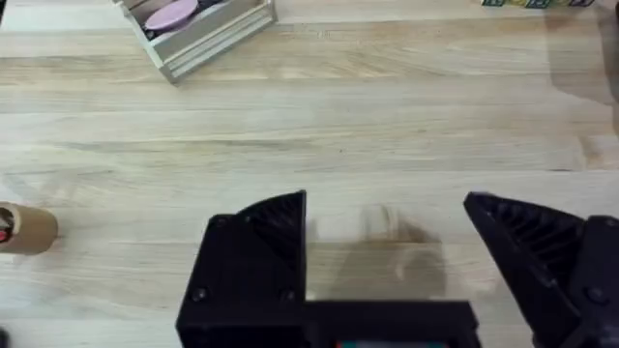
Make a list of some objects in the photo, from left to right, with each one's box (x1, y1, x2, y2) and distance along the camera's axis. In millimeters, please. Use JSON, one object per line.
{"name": "brown cardboard cup", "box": [0, 202, 58, 254], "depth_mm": 432}
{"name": "gray wooden crate", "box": [113, 0, 277, 83], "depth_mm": 508}

